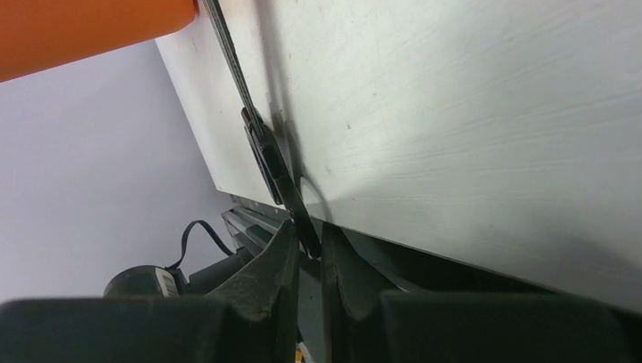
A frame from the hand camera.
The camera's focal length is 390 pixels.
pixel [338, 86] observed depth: 3.2 inches
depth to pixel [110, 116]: 23.6 inches
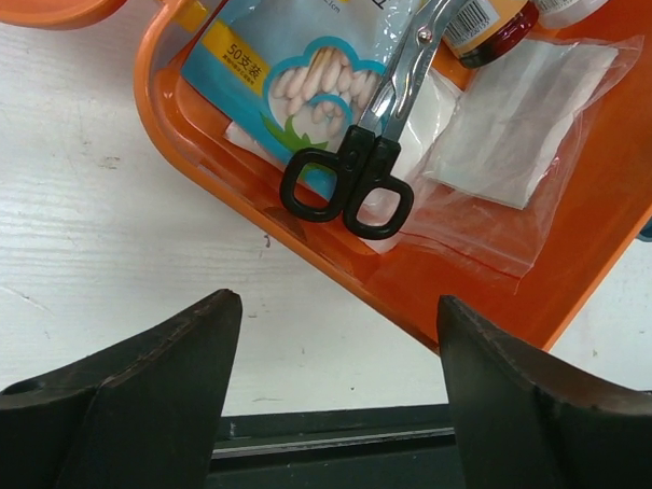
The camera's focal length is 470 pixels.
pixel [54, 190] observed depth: 8.5 inches
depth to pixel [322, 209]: 8.4 inches
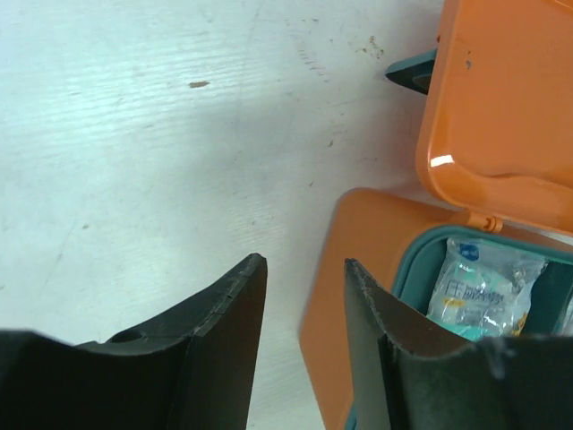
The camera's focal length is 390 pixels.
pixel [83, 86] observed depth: 10.0 inches
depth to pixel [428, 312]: 8.0 inches
